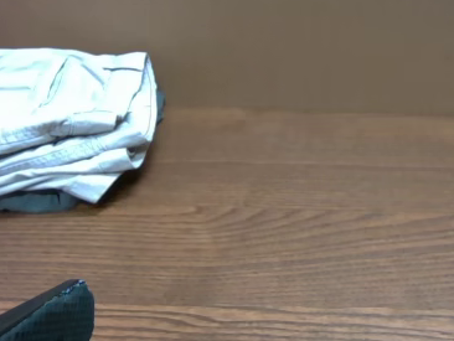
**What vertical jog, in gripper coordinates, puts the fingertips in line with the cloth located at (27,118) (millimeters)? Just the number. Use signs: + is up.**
-60

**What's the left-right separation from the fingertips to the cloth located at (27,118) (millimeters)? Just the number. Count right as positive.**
-250

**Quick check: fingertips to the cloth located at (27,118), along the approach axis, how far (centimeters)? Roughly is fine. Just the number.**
29

